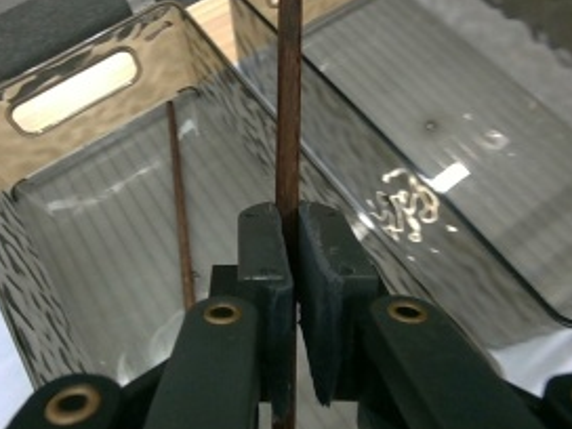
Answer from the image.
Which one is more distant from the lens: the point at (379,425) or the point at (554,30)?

The point at (554,30).

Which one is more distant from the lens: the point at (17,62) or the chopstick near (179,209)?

The point at (17,62).

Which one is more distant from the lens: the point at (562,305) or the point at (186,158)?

The point at (186,158).

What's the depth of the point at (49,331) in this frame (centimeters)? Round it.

Approx. 22 cm.

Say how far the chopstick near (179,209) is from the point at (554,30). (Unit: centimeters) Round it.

Approx. 25 cm.

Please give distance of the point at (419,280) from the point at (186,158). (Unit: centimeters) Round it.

Approx. 18 cm.

